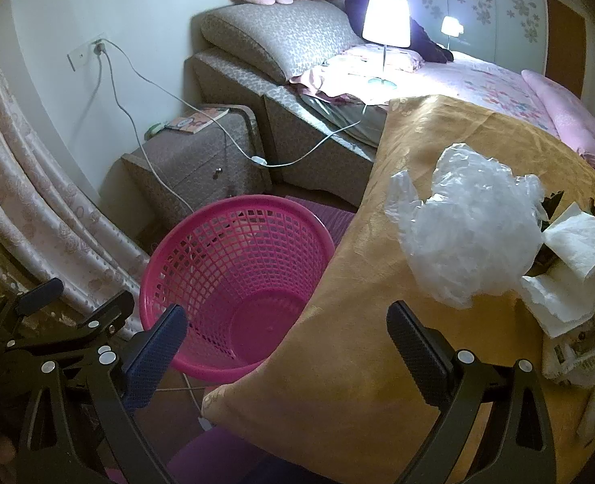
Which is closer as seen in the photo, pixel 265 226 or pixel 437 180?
pixel 437 180

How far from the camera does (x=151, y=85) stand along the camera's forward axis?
0.74 metres

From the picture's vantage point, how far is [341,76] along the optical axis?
0.79 m

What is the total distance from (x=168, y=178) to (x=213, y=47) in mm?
679

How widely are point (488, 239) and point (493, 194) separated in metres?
0.02

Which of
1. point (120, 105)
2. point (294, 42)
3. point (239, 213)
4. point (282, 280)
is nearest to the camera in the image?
point (239, 213)

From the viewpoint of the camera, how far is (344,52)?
37.12 inches

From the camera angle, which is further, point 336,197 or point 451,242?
point 336,197

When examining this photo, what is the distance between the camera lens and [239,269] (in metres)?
0.35

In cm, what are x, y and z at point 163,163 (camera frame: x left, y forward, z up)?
(41.5, 66.6, 24.2)

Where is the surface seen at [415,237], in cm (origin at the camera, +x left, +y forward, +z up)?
(-5.9, 11.5, 0.2)

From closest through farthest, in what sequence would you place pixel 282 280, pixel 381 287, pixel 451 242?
pixel 451 242 → pixel 381 287 → pixel 282 280

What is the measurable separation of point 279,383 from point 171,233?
227 millimetres

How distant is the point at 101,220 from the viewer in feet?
1.86

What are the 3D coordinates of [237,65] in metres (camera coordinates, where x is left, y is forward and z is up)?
(0.233, 0.800, 0.710)

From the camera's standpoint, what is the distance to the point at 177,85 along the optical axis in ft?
2.75

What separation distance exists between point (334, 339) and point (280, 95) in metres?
0.89

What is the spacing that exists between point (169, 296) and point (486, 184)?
1.011 ft

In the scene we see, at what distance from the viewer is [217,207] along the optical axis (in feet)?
0.95

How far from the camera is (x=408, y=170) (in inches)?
7.66

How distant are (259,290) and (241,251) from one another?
101mm

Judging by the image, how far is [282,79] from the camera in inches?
31.67

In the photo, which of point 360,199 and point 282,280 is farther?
point 360,199
